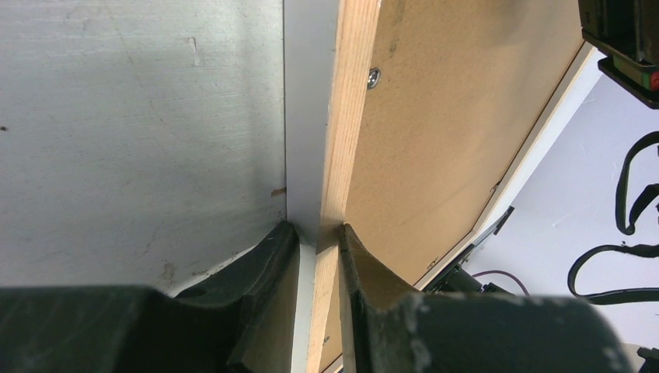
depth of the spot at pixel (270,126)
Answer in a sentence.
The distance between the lens and the spot at pixel (270,126) is 10.8 cm.
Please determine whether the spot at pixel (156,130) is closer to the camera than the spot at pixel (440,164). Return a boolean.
True
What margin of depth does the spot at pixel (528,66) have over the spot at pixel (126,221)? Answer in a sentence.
The depth gap between the spot at pixel (126,221) and the farther spot at pixel (528,66) is 15.0 cm.
